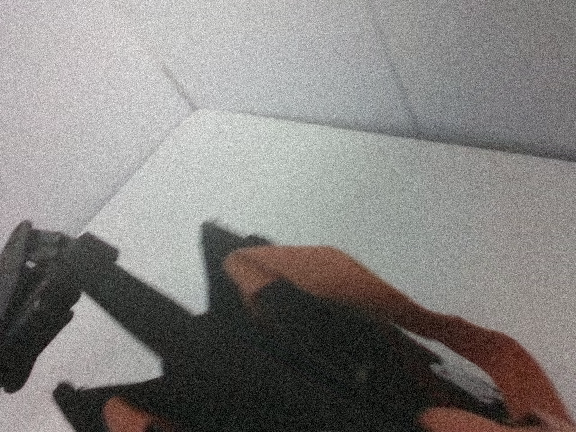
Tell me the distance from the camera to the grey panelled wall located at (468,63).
Approx. 43.6 cm

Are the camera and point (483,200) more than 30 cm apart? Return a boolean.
True

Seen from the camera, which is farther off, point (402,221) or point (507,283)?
Point (402,221)

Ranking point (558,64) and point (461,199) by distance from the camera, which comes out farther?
Point (461,199)

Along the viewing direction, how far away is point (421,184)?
Approx. 50.7 cm

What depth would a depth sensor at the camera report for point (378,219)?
Approx. 50.5 cm

